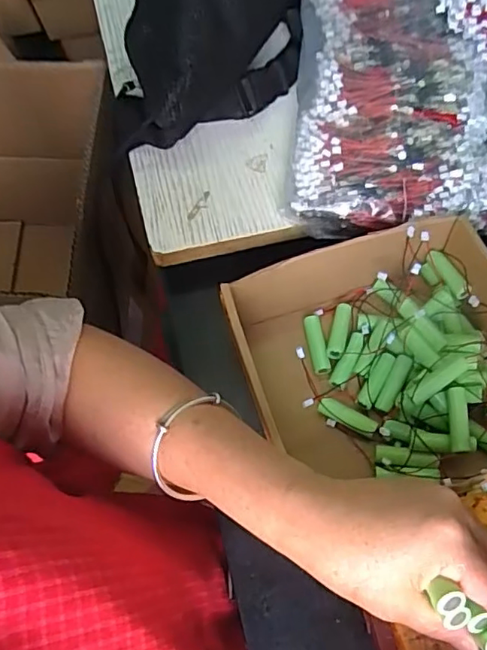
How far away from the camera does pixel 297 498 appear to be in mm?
256

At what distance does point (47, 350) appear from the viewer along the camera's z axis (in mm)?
324

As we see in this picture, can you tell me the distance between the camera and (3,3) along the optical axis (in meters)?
1.67

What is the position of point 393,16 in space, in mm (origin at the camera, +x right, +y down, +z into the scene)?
(137, -266, 527)

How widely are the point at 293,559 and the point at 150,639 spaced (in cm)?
7.5

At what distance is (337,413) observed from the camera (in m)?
0.42

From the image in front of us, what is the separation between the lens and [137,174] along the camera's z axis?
1.711 ft

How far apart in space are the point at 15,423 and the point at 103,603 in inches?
4.90

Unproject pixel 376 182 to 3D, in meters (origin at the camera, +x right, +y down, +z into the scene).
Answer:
(0.108, -0.109, 0.448)

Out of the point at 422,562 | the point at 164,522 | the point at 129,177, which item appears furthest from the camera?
the point at 129,177

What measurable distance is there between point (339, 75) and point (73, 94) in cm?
33.1

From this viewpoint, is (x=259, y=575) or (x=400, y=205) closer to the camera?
(x=259, y=575)

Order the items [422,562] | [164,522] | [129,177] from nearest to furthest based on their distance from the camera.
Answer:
[422,562]
[164,522]
[129,177]

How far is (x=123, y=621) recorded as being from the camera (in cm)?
23.2

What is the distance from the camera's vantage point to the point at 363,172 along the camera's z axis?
17.76 inches

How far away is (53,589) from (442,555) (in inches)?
6.45

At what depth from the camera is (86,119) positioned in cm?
71.5

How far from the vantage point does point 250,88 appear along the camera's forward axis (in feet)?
1.69

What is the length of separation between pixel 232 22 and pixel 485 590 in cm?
44.8

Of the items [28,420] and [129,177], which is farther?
[129,177]

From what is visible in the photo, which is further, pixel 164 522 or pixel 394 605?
pixel 164 522

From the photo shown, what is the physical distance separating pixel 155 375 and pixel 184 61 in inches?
10.11

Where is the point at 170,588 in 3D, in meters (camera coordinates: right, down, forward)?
(-0.039, 0.140, 0.278)
